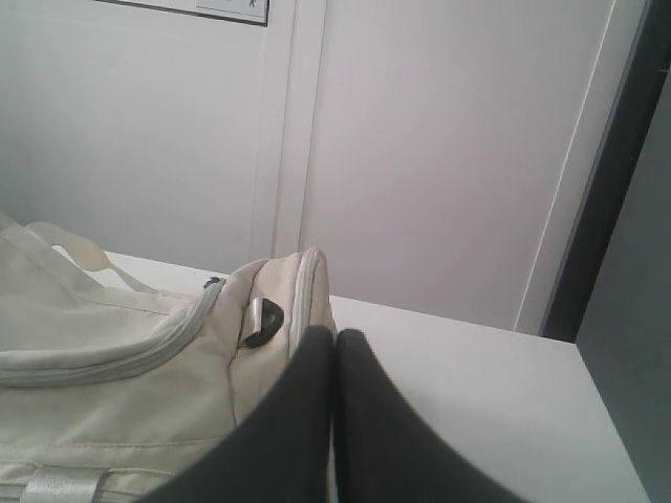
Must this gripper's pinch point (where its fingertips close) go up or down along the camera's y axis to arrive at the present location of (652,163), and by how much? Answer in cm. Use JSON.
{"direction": "up", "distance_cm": 13.8}

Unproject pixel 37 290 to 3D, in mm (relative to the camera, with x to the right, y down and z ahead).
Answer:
(-285, 59, 500)

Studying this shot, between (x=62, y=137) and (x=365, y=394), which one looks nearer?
(x=365, y=394)

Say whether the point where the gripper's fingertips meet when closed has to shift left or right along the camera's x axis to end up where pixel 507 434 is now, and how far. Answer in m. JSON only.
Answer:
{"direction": "right", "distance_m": 0.189}

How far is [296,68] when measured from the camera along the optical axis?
1059 millimetres

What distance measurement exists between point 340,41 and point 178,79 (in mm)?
353

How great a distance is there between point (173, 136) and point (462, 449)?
890 millimetres

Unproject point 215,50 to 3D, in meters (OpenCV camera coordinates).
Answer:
(-0.245, -0.368, 1.072)

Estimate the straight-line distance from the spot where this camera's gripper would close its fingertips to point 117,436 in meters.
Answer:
0.248

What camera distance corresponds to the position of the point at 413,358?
0.676m

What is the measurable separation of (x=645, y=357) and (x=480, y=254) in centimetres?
52.5

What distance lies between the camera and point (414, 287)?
3.857ft

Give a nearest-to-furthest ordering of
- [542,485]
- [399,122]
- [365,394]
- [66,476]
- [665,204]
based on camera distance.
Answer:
1. [365,394]
2. [66,476]
3. [542,485]
4. [665,204]
5. [399,122]

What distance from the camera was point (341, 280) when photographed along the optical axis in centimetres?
119.7

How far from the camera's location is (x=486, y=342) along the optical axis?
0.734 m

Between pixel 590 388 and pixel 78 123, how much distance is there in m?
1.122

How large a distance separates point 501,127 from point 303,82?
410mm

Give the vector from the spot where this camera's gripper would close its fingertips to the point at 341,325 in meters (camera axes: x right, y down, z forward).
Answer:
(0.010, 0.105, 0.612)

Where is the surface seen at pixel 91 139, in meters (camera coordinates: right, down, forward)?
(-0.548, -0.202, 1.178)

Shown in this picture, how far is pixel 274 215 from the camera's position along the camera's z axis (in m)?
1.168

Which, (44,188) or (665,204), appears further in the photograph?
(44,188)

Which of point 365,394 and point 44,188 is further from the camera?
point 44,188

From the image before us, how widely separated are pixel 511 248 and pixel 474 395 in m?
0.558

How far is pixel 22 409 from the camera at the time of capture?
0.319 meters

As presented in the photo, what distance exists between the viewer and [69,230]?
1.264 meters

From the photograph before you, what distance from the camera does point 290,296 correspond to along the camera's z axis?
0.416 metres

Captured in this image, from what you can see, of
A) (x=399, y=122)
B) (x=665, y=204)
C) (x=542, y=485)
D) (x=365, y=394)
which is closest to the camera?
(x=365, y=394)
